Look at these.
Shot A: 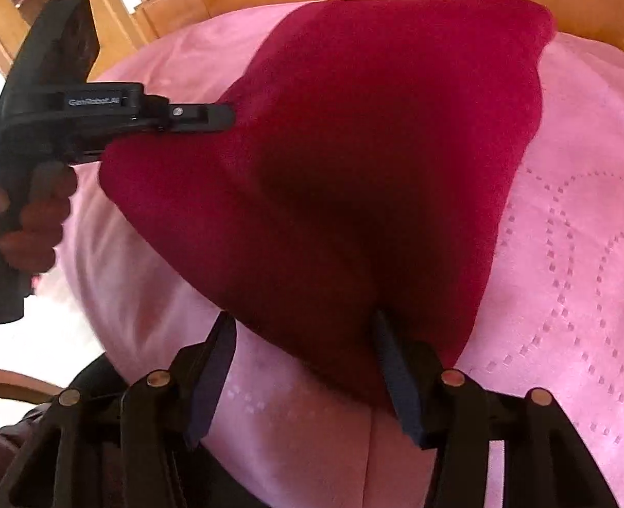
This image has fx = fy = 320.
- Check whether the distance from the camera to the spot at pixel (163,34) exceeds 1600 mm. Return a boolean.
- False
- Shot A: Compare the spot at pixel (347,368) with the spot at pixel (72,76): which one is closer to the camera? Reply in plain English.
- Between the spot at pixel (347,368) and the spot at pixel (72,76), the one that comes first in depth is the spot at pixel (347,368).
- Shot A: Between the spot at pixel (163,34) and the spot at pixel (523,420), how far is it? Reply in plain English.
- The direct distance between the spot at pixel (523,420) and the spot at pixel (163,34) works out to 1156 mm.
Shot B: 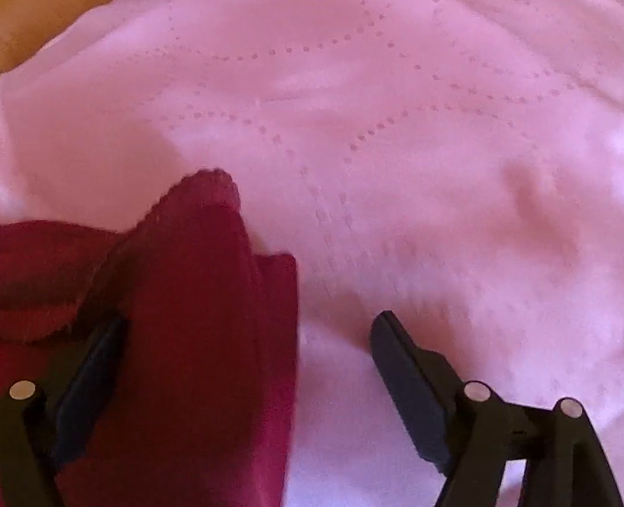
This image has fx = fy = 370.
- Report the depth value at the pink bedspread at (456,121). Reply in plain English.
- From where the picture was taken, the pink bedspread at (456,121) is about 142 mm away.
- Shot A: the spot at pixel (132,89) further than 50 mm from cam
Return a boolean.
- True
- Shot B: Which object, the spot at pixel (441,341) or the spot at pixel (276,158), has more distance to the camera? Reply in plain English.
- Given the spot at pixel (441,341) and the spot at pixel (276,158), the farther one from the lens is the spot at pixel (276,158).
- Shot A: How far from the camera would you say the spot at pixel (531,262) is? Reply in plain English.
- The estimated depth of the spot at pixel (531,262) from the camera is 119 mm.
